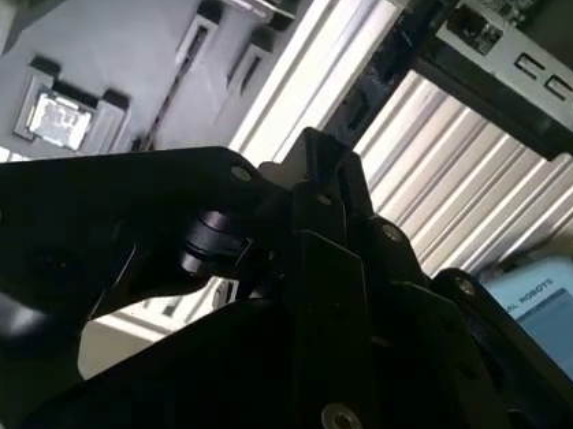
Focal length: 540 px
Q1. How far does the dark stick near (416, 32) lie from the point of view of this shot?
A1. 5.2 inches

Q2. From the camera, how far is the spot at pixel (332, 422)?
A2. 2.5 inches

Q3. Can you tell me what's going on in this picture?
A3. A black robot gripper reaches toward what looks like electronic equipment, with pale ridged strips and grey panels behind it.

Q4. How long would a straight line from the spot at pixel (513, 104) to the dark stick near (416, 32) be?
A4. 3.9 inches

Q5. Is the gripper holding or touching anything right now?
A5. Yes, it seems to have a thin dark strip between its fingertips.

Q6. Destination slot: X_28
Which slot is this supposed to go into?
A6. Slot X_28

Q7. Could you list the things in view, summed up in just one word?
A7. Hardware

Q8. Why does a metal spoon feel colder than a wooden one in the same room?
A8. Metal conducts heat away from your hand faster than wood does.

